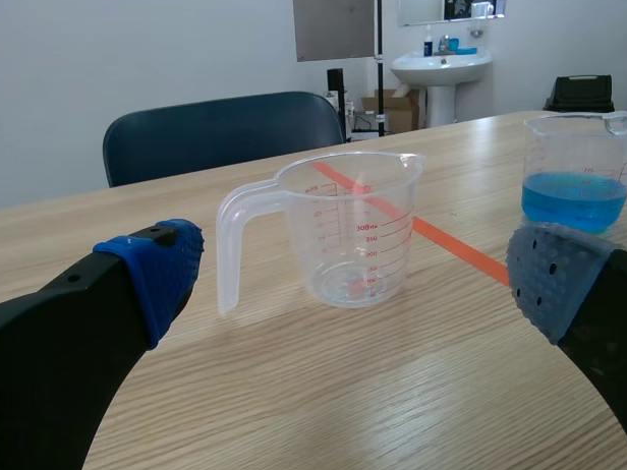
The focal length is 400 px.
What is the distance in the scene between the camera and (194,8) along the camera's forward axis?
1.515 m

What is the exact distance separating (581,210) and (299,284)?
235 mm

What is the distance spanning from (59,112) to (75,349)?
4.821ft

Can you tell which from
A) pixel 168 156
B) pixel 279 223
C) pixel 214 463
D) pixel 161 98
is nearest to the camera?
pixel 214 463

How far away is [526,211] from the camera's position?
354 millimetres

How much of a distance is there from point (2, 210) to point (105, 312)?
1.865 feet

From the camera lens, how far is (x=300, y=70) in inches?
77.16

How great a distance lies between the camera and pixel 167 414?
20.3 centimetres

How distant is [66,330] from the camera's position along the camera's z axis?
7.1cm

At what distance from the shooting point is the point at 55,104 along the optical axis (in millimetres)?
1254

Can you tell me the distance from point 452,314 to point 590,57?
282.9cm

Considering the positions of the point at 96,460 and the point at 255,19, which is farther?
the point at 255,19

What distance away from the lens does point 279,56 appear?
1.847 metres

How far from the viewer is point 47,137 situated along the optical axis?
1.235 m

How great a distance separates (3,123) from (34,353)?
1.426m

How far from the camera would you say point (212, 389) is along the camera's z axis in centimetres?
21.6

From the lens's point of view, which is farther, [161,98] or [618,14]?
[618,14]

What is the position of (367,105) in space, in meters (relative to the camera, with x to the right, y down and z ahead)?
(0.356, -0.848, 2.627)

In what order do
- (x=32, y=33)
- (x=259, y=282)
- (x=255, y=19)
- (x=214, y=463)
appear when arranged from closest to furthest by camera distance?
(x=214, y=463) < (x=259, y=282) < (x=32, y=33) < (x=255, y=19)

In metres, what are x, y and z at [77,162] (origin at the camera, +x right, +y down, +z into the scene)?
(-0.750, -0.232, 1.276)

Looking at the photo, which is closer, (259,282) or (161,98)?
(259,282)

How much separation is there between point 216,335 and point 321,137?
604 millimetres

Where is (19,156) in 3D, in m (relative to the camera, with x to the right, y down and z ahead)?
(-0.838, -0.226, 1.144)
